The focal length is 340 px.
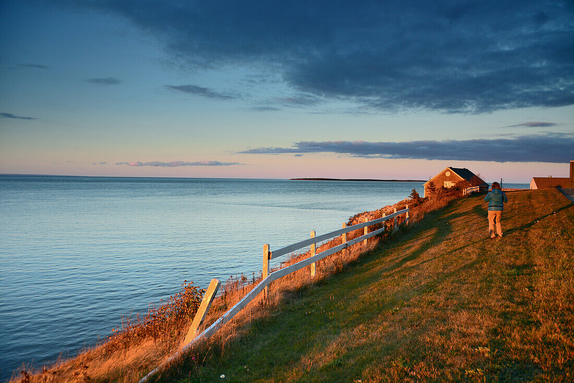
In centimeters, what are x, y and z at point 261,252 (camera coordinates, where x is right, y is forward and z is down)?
(-191, 2523, 449)

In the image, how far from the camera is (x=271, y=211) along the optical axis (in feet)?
197

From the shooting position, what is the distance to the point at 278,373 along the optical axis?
19.4ft

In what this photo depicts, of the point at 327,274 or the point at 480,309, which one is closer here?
the point at 480,309

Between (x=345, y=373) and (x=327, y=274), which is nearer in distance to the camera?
(x=345, y=373)

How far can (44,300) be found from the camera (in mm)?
14766

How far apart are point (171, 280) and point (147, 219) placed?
97.3 feet

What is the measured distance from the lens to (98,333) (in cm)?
1162

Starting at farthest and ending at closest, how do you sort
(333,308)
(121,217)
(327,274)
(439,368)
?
(121,217) > (327,274) > (333,308) > (439,368)

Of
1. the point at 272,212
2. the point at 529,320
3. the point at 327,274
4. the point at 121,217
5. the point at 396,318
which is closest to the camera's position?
the point at 529,320

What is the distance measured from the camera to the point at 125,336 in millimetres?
8039

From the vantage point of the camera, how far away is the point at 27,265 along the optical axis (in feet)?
68.0

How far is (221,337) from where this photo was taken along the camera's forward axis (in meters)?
7.00

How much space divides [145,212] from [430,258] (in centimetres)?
4925

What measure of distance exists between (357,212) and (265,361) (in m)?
53.8

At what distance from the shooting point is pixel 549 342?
5.20m

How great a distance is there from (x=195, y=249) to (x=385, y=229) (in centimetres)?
1434

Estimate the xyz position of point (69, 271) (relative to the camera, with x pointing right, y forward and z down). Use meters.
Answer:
(-12.33, 19.31, 4.53)

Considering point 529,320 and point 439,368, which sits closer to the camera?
point 439,368

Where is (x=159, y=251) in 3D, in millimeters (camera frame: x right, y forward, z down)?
(-9280, 24828, 4384)

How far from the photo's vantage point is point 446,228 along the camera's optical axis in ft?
65.9

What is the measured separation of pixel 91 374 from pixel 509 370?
631 centimetres

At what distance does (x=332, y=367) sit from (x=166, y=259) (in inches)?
743
